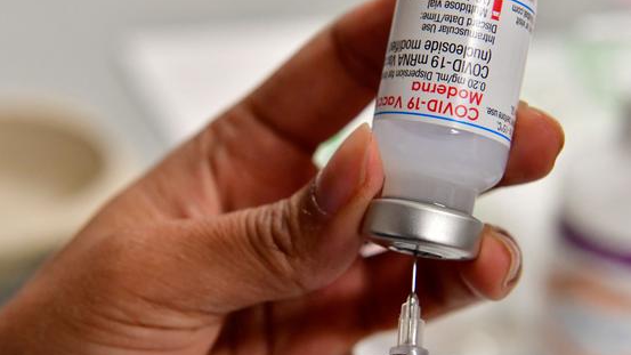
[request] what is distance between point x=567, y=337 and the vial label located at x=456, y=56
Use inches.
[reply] 3.9
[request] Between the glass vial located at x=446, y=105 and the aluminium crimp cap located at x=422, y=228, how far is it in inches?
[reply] 0.8
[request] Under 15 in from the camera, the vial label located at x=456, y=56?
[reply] yep
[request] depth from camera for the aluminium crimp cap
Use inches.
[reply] 8.7
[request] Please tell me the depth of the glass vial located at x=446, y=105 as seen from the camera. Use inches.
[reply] 8.8
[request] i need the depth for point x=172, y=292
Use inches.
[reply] 9.5
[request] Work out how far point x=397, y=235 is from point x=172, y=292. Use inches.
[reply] 1.8
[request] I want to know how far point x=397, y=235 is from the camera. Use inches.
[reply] 8.8
